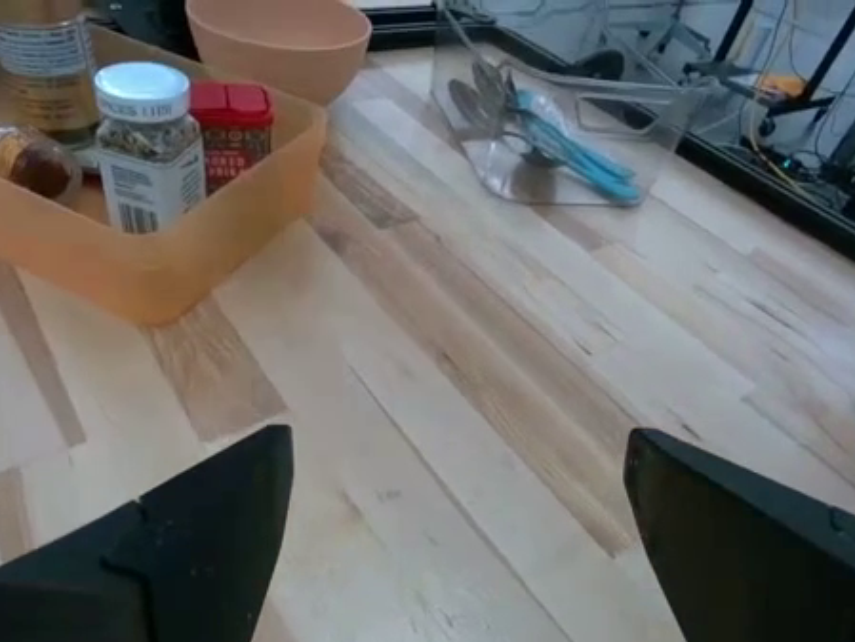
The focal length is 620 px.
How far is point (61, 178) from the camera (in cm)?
39.3
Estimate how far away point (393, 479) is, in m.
0.298
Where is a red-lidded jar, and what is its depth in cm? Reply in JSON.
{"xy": [233, 105], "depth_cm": 35.9}
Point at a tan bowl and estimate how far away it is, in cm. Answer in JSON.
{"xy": [244, 44], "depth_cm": 44.9}
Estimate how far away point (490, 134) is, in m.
0.493
